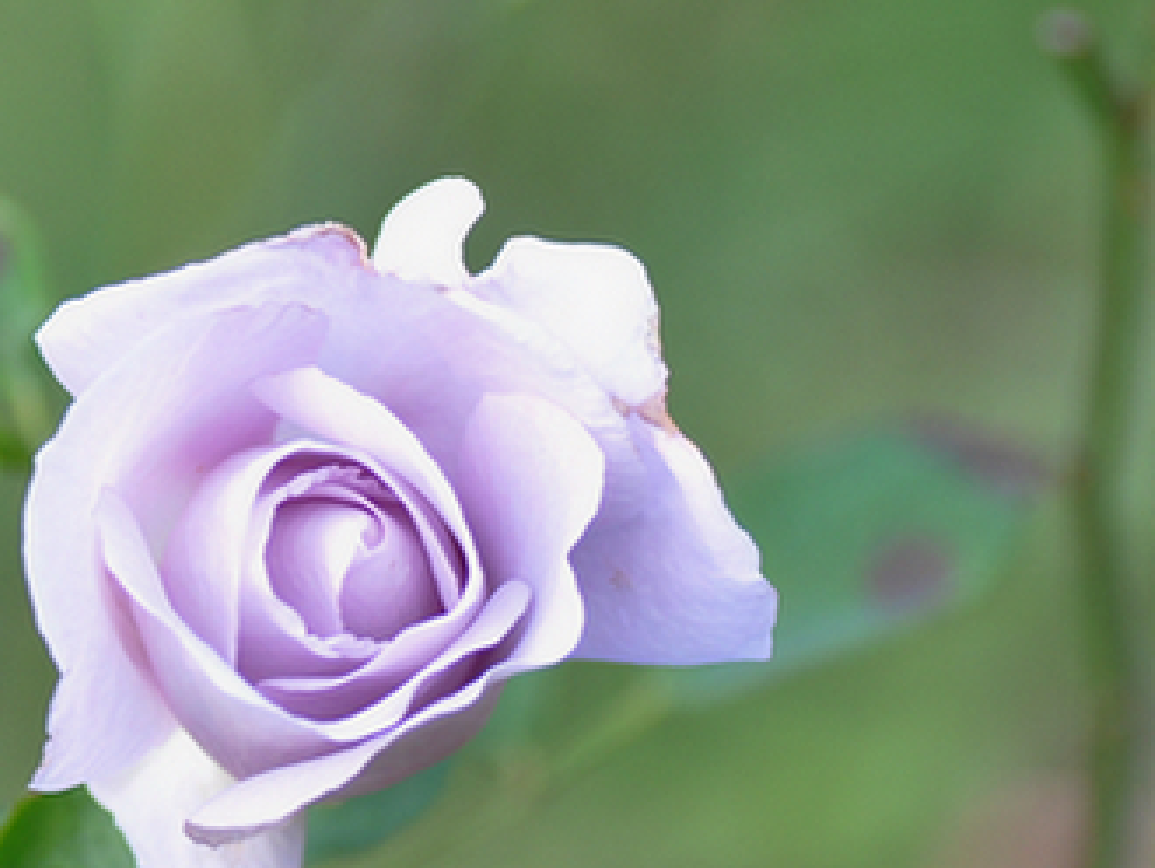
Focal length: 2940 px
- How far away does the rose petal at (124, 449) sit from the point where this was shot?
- 28.4 cm
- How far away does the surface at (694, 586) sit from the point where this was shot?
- 29.1 cm
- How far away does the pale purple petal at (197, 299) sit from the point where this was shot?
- 28.2 cm
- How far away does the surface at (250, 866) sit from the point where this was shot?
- 28.9 cm
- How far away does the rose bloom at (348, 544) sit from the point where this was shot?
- 28.8 cm
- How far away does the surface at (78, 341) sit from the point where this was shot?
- 28.5 cm
